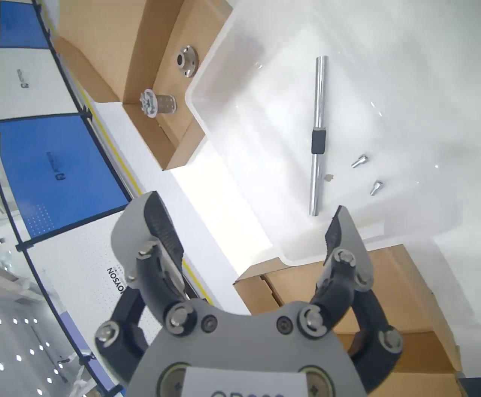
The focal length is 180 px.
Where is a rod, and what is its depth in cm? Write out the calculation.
Position in the image: (321, 94)
Edges: (314, 216), (323, 56)
Size in pixels = √((323 − 314)² + (216 − 56)²) = 160 px
True size ≈ 22.4 cm
Depth = focal length × true size / size in pixels = 180 × 22.4 / 160 = 25.2 cm
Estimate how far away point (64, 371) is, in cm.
265.2
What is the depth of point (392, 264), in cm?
24.6
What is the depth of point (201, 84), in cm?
24.3
